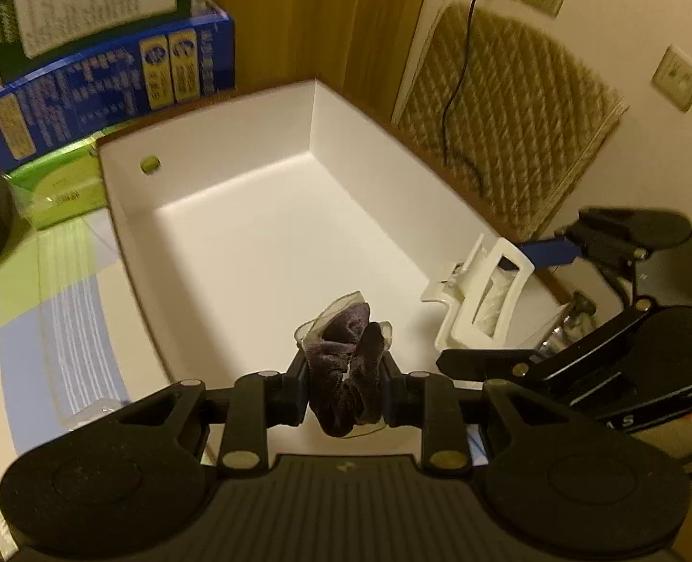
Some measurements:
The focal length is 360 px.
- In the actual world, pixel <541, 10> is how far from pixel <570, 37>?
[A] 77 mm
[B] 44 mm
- [A] 77 mm
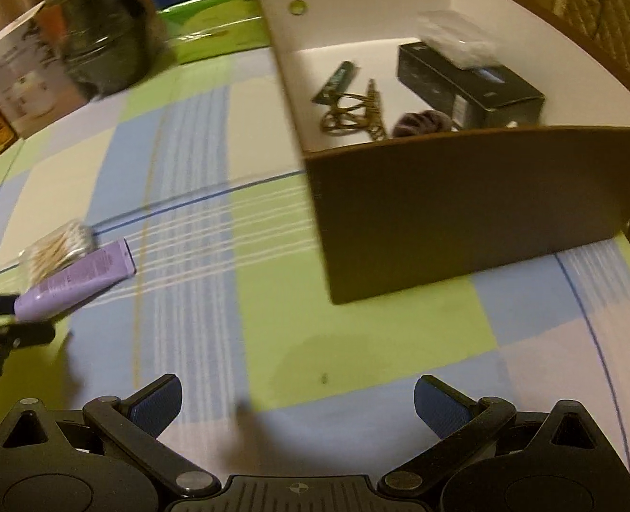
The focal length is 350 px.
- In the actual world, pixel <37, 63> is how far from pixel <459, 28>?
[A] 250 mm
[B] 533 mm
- [B] 533 mm
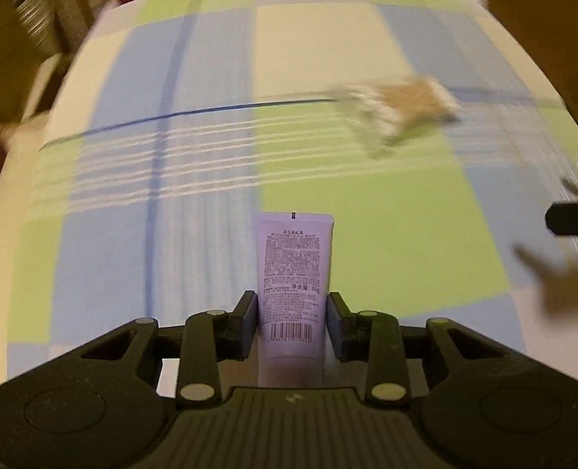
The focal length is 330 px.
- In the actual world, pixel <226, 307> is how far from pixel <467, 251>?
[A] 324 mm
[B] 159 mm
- [B] 159 mm
